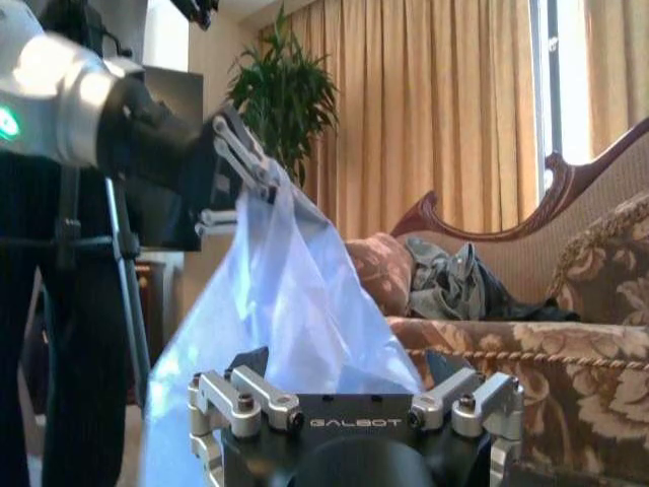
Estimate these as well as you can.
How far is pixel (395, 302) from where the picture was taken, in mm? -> 1108 mm
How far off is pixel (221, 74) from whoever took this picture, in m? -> 2.670 m
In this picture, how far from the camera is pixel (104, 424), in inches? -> 30.4 in
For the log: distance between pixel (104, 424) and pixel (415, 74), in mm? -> 2384 mm
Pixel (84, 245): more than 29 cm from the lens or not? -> Yes
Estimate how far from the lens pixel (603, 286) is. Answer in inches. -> 43.5 in
